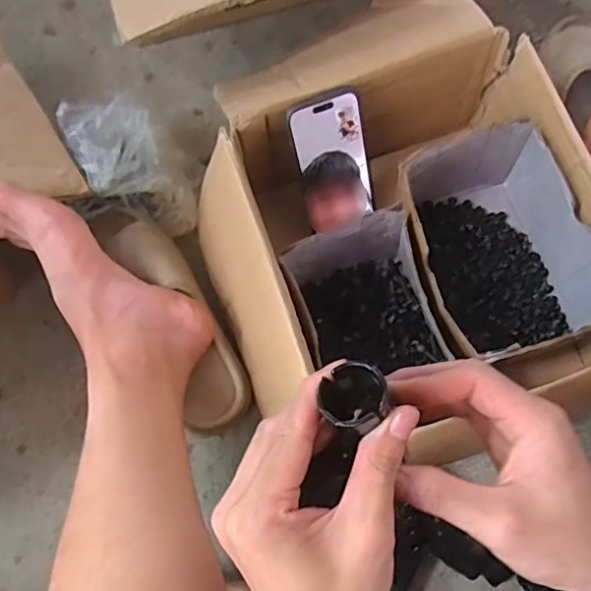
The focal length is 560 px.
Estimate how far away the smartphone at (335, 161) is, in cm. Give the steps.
Edge pixels: (321, 98), (346, 225)
Real span across the view ≈ 12.7 cm
Span in the image = √((346 - 321)² + (225 - 98)²) = 129 px
Distance from the camera = focal length × real span / span in the image = 560 × 12.7 / 129 = 55.1 cm
